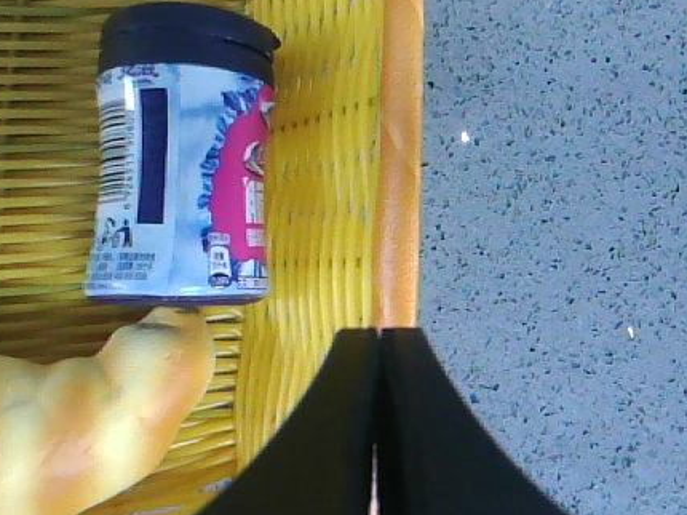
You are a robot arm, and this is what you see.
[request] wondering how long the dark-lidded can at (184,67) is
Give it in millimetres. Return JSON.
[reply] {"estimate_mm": 79}
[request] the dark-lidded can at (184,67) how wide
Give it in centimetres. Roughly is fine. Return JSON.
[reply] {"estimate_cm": 4}
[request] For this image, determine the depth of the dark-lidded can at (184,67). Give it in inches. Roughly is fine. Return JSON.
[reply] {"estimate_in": 8}
